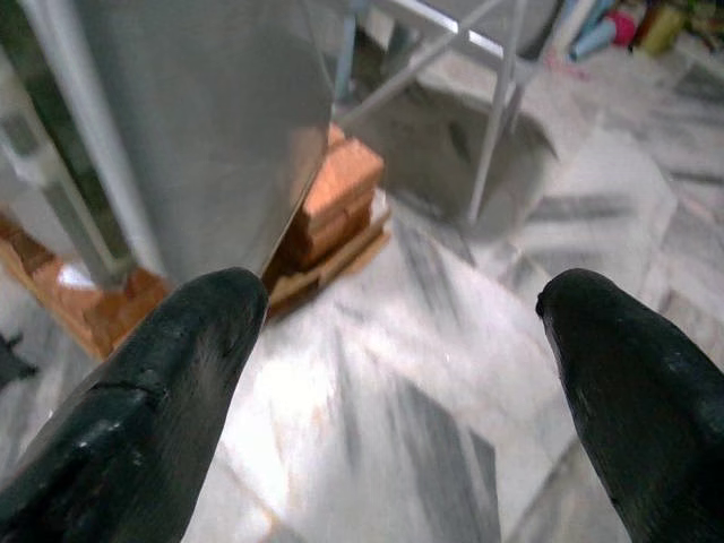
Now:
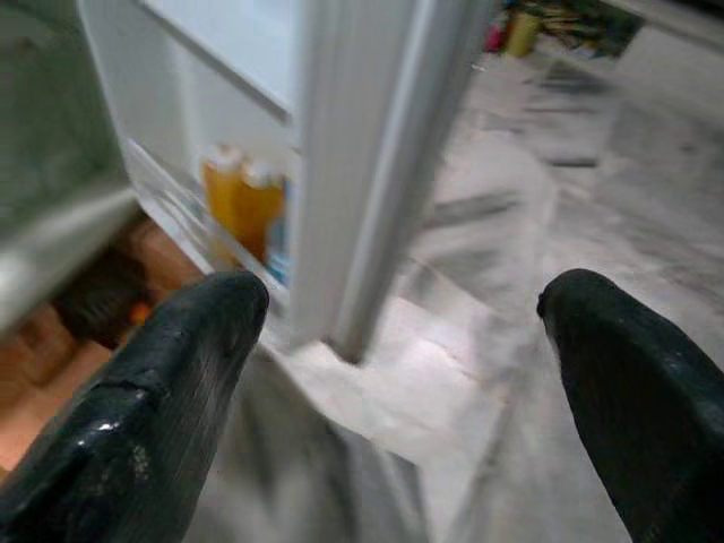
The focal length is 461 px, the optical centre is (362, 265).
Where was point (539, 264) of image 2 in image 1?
[645, 276]
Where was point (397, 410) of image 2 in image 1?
[480, 390]
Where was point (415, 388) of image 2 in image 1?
[500, 373]
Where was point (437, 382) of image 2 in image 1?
[523, 372]
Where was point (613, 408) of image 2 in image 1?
on the gripper
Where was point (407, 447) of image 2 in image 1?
[485, 428]
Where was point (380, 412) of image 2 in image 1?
[463, 389]
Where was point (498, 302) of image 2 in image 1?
hidden
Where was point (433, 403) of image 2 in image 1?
[517, 391]
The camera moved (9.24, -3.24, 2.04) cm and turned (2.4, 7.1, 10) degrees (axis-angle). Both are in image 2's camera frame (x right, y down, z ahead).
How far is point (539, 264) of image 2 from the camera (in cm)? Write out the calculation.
Same point in image 1: (645, 276)
Lens distortion: small
Without the rotation = (645, 276) rotated by (-2.4, -7.1, -10) degrees = (571, 253)
Disparity in x = 571 - 539 = 32 px
Pixels from centre = 571 - 362 = 209 px
Depth = (focal length · move right - pixels from centre · move ahead) / disparity = (461 · 9.24 - 209 · 2.04) / 32 = (4259.64 - 426.36) / 32 = 3833.28 / 32 = 119.8 cm
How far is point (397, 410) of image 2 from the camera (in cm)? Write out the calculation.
Same point in image 1: (480, 390)
Lens distortion: small
Without the rotation = (480, 390) rotated by (-2.4, -7.1, -10) degrees = (443, 390)
Disparity in x = 443 - 397 = 46 px
Pixels from centre = 443 - 362 = 81 px
Depth = (focal length · move right - pixels from centre · move ahead) / disparity = (461 · 9.24 - 81 · 2.04) / 46 = (4259.64 - 165.24) / 46 = 4094.4 / 46 = 89.0 cm
